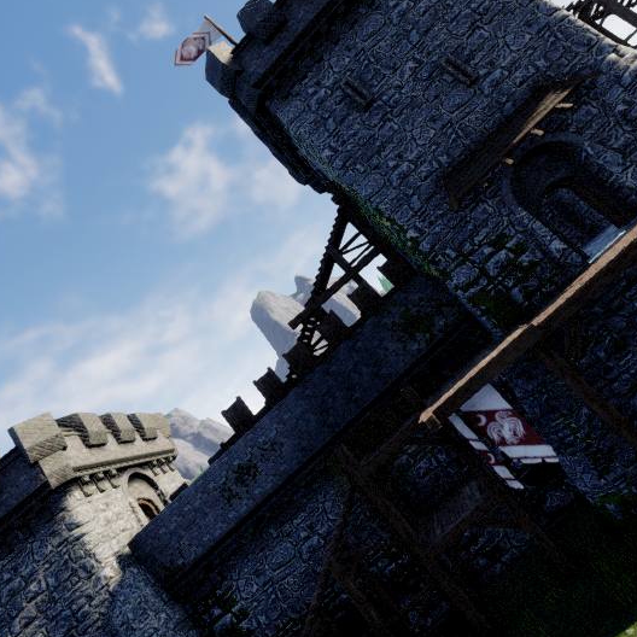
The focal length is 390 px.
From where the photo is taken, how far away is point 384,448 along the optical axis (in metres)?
12.8

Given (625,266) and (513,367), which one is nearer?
(625,266)

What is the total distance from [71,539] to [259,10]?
23320 millimetres

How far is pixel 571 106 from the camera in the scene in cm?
1205

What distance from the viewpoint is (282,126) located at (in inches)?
675

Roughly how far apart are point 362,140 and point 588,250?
1068 centimetres

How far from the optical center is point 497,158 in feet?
42.2

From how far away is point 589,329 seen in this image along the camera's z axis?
39.5 feet

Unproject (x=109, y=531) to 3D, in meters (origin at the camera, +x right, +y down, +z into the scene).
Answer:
(-9.03, 9.20, 17.58)

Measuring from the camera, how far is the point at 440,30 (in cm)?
1442

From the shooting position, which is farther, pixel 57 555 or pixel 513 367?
pixel 57 555

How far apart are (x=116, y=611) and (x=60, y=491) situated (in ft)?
17.3

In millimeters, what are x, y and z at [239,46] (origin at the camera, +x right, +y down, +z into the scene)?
(-3444, -12002, 16622)

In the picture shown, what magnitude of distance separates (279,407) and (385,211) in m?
9.33

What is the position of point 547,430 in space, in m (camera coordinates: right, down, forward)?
(7.17, 3.46, 11.95)

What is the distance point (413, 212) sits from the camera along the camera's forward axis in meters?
14.4

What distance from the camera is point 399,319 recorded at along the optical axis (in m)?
16.2

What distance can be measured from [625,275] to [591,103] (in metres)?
6.19

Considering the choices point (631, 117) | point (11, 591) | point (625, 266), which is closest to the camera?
point (625, 266)

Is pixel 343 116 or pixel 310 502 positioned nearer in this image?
pixel 343 116

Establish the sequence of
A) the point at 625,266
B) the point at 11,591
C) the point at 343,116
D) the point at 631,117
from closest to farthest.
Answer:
the point at 625,266 → the point at 631,117 → the point at 343,116 → the point at 11,591

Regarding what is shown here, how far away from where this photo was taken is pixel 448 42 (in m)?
14.3

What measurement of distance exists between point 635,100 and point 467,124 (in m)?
5.29
